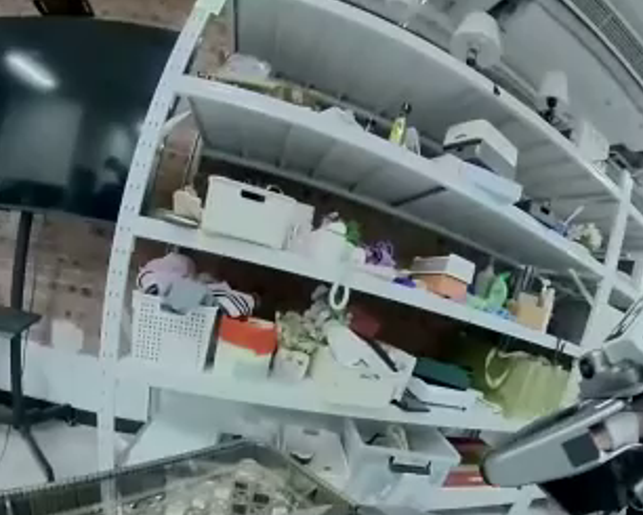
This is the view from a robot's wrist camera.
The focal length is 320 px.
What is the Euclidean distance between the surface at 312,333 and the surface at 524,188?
About 1.57 m
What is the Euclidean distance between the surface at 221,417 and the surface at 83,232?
About 1.12 m
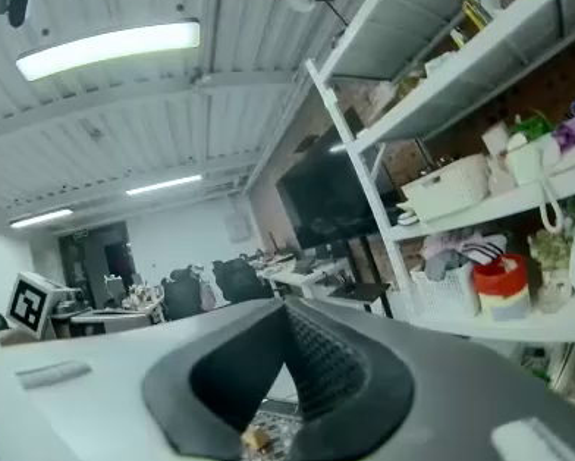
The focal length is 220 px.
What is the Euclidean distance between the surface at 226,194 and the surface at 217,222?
About 0.72 m
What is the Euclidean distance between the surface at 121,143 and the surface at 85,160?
About 0.65 m
